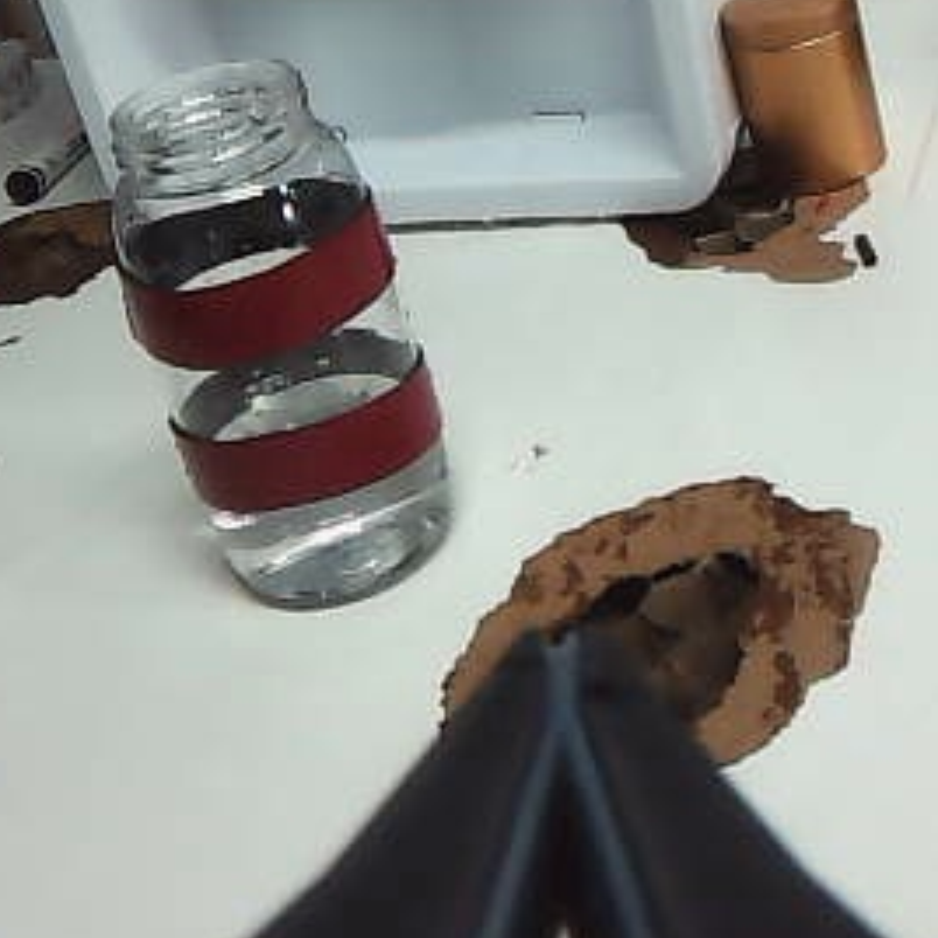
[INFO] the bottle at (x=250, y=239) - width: 5.6 cm.
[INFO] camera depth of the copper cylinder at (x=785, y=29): 53.1 cm.
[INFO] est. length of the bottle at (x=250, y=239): 13.5 cm.
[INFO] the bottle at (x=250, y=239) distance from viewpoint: 36.0 cm.
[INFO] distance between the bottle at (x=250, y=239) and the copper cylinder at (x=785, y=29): 23.7 cm.
